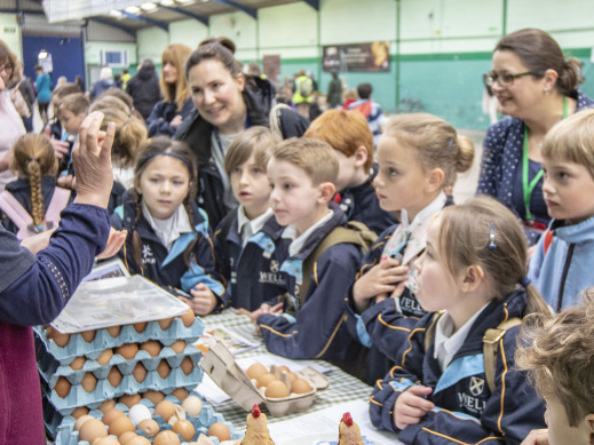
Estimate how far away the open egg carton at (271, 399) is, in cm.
194.2
